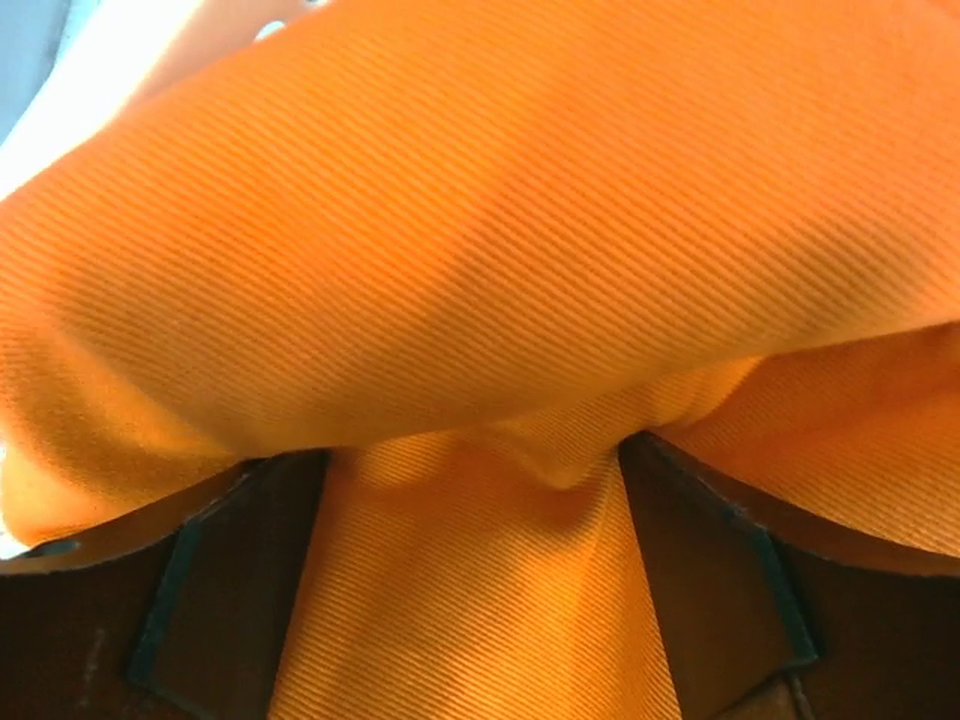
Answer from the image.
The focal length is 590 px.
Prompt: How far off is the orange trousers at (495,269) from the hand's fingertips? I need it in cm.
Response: 7.5 cm

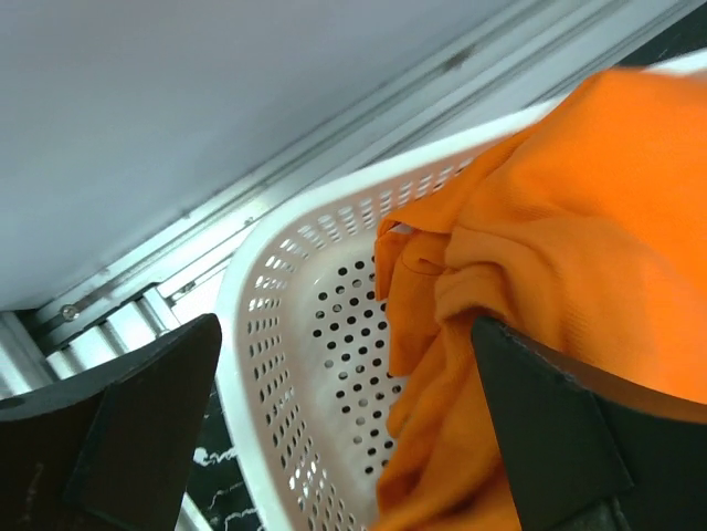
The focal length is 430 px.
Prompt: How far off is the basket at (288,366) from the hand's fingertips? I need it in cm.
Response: 14.3 cm

